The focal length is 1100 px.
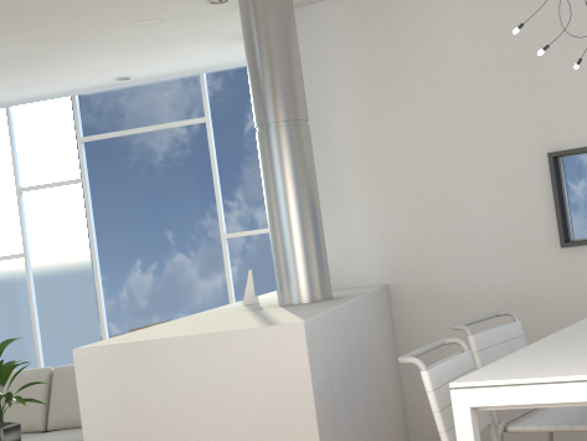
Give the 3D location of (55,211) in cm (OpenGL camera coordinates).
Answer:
(-179, 7, -825)

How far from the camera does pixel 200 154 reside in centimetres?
800

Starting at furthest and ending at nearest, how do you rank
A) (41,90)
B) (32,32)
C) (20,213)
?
(20,213) → (41,90) → (32,32)

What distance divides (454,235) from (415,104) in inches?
24.2

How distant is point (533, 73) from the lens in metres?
4.71

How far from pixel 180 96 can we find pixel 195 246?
1.10 meters

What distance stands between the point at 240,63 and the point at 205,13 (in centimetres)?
176

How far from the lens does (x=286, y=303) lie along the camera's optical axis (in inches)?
172

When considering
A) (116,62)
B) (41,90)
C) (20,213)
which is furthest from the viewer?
(20,213)

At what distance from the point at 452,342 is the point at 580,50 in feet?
6.75

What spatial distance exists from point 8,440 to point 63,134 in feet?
12.2

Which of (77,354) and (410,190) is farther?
(410,190)

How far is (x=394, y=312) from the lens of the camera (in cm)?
507

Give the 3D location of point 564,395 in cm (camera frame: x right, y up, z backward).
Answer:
(56, -36, -228)

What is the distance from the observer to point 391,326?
5009mm

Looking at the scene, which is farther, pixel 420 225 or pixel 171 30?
pixel 171 30

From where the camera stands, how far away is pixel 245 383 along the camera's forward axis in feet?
10.9

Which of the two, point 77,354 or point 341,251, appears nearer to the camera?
point 77,354

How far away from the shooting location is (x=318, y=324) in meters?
3.47

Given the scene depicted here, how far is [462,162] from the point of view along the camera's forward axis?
16.0 ft

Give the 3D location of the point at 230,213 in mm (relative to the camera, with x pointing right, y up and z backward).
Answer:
(-458, 54, -7948)

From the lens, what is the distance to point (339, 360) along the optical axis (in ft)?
12.2

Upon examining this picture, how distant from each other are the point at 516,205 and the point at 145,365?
2048 millimetres
